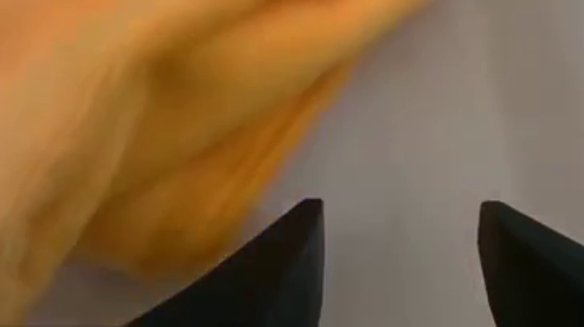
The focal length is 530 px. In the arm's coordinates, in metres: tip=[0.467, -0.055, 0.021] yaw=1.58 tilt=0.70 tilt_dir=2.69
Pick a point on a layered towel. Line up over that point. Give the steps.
Layered towel: pixel (151, 47)
Going straight down, the gripper lands at: (353, 244)
Offset right in the picture ≈ -0.054 m
Offset up in the picture ≈ 0.036 m
Picture right, in the arm's axes = (cos(yaw), sin(yaw)) = (cos(1.58), sin(1.58)) = (-0.009, 1.000)
Picture up, in the arm's axes = (-sin(yaw), cos(yaw)) = (-1.000, -0.009)
Move = offset right × picture right + offset up × picture up = -0.054 × (-0.009, 1.000) + 0.036 × (-1.000, -0.009) = (-0.036, -0.054) m
Target = tip + move = (0.467, -0.055) + (-0.036, -0.054) = (0.431, -0.109) m
Length of the move = √((-0.036)² + (-0.054)²) = 0.065 m
Lined up to begin with (within 0.02 m)? 0.065 ≥ 0.02, so no
